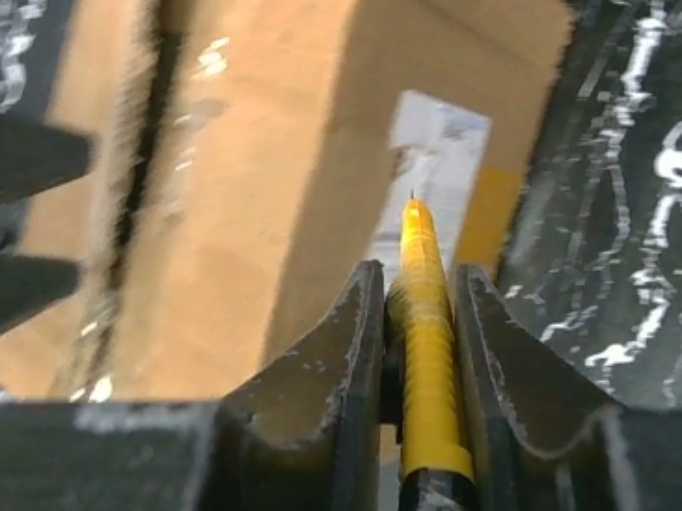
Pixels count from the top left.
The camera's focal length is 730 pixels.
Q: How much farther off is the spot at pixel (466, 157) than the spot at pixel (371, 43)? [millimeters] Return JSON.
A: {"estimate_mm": 77}
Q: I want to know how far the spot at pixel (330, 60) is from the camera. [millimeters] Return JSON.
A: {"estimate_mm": 242}
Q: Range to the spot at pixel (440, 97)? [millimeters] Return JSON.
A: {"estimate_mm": 294}
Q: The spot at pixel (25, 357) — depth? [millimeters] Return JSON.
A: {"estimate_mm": 329}
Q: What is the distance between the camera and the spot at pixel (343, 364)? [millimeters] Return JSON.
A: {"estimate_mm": 96}
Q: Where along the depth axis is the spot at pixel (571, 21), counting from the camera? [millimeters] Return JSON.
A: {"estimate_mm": 370}
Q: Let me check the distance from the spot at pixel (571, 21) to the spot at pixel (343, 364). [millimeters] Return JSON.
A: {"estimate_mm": 331}
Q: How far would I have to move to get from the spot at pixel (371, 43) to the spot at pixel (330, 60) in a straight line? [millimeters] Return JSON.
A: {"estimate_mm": 18}
